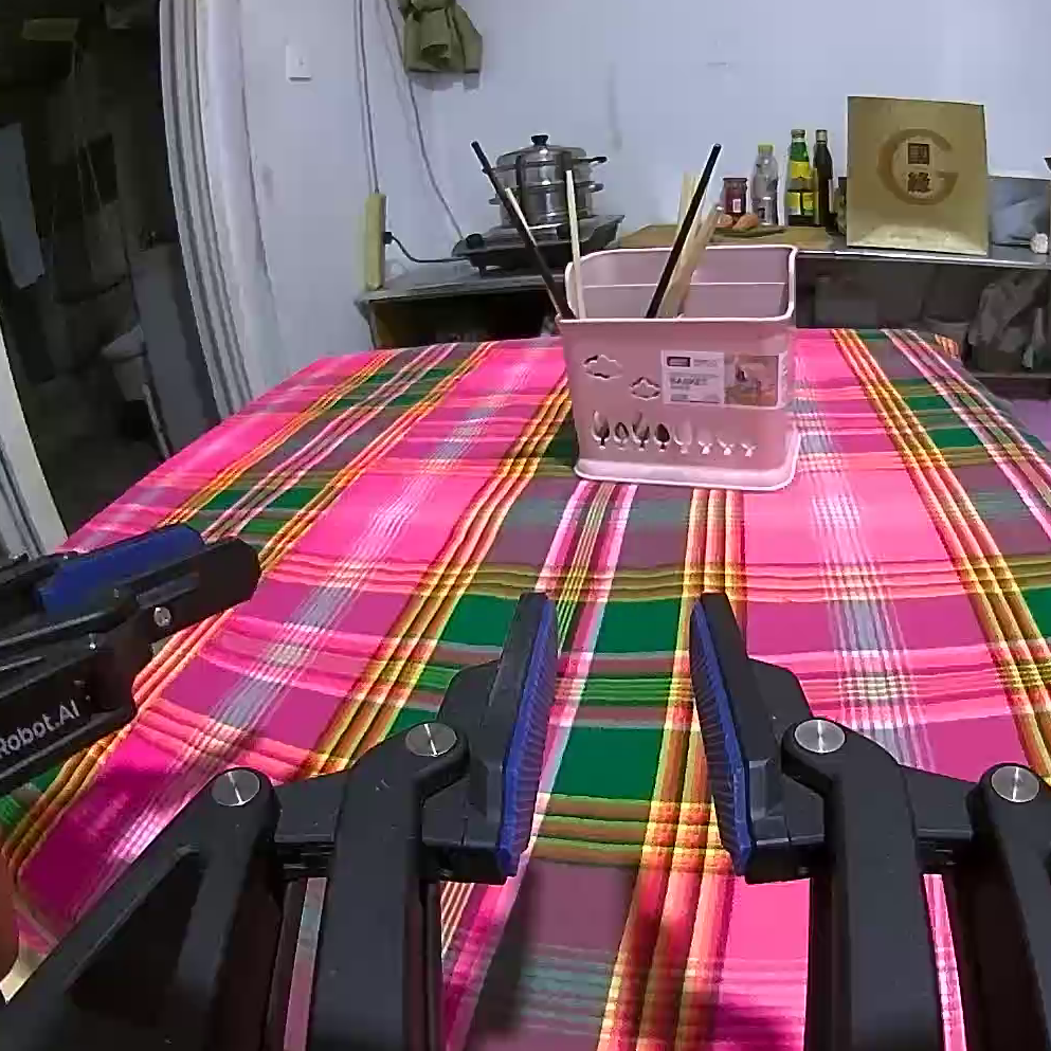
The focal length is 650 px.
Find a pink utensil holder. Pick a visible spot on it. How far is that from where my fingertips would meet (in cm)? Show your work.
Where the fingertips would meet: at (623, 631), depth: about 12.9 cm
Pink utensil holder: at (672, 402), depth: about 40.0 cm
Forward = object depth - fingertip depth = 40.0 - 12.9 = 27.1 cm
Right of the fingertips: about 3.3 cm
Down from the fingertips: about -6.6 cm
Distance = sqrt(forward^2 + right^2 + down^2) = sqrt(27.1^2 + 3.3^2 + (-6.6)^2) = 28.1 cm
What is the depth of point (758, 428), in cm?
39.0
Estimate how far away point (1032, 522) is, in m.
0.323
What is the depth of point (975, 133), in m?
1.015
